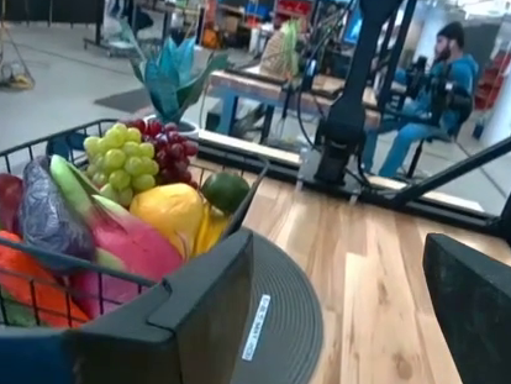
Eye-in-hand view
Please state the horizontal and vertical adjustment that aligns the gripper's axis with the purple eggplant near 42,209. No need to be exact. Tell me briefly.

Move 20 centimetres to the left and 6 centimetres down.

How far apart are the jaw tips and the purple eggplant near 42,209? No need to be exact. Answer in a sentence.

The distance separating the purple eggplant near 42,209 from the fingertips is 26 centimetres.

